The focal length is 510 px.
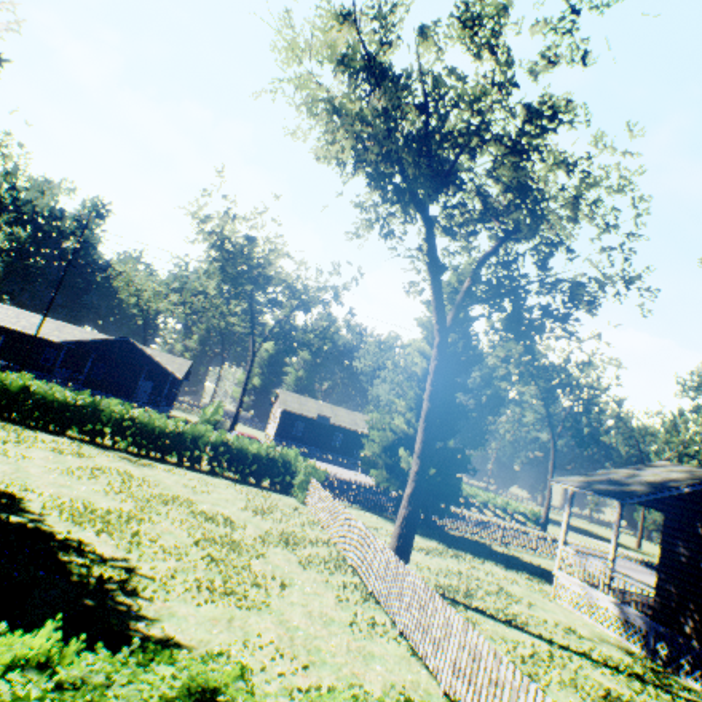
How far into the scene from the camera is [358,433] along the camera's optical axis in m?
64.5

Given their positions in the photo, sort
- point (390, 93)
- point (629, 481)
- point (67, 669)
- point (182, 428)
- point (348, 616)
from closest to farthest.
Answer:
point (67, 669), point (348, 616), point (390, 93), point (629, 481), point (182, 428)

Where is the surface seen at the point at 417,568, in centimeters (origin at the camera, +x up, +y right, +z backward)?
(-792, 248, -1960)

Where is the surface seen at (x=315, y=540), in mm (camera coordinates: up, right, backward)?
(-6823, -1274, -19532)

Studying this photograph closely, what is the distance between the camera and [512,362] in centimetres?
5453

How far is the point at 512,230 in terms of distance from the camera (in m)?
21.5

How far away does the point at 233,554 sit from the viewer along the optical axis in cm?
1490

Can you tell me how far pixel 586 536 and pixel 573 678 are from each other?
57.4 m

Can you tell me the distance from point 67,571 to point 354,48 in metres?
18.3

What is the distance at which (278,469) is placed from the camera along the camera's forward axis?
2903 cm

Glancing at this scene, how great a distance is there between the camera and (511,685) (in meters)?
8.22

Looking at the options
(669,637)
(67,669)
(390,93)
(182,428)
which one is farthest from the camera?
(182,428)

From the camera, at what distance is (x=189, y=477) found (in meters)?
24.8

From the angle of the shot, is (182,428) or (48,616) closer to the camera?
(48,616)

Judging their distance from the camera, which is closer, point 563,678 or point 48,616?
point 48,616

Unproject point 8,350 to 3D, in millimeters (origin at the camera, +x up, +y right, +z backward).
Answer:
(343, -34543, -53175)

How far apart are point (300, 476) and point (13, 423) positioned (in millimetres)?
14072

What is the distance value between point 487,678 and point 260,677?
144 inches

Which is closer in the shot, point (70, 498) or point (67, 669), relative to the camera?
point (67, 669)

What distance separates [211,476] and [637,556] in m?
50.8

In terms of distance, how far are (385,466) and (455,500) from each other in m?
4.60

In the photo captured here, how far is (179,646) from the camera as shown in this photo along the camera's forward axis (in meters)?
8.99

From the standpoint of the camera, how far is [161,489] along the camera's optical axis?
20.4m
